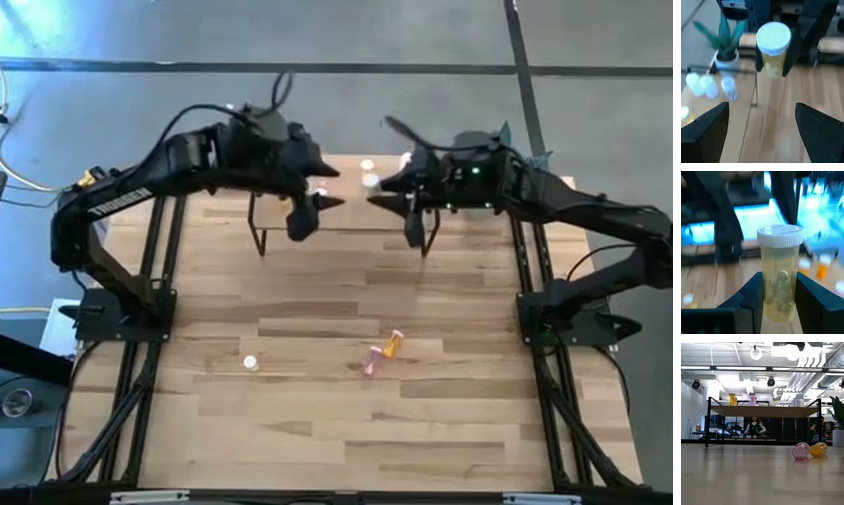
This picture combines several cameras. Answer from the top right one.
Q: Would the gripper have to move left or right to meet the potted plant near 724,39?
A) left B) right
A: A
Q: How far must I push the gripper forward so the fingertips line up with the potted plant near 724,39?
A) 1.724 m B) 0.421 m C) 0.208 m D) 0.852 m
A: B
